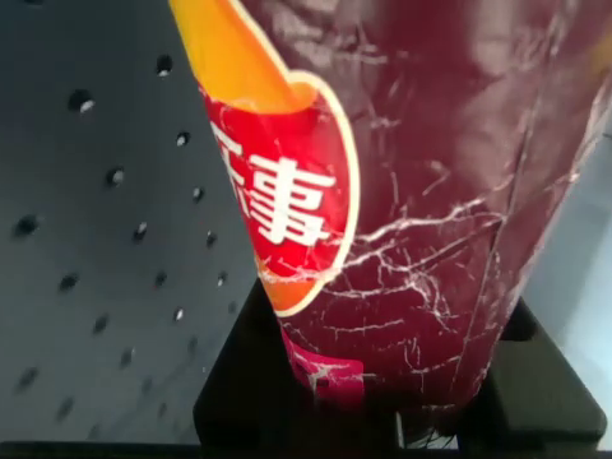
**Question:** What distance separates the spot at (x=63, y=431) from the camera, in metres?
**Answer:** 0.157

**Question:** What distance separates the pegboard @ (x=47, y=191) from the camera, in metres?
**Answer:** 0.115

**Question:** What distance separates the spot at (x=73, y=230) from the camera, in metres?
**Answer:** 0.125

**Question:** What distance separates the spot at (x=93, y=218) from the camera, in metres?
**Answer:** 0.129

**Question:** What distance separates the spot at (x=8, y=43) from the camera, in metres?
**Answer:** 0.095

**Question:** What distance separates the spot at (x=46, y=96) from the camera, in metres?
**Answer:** 0.105

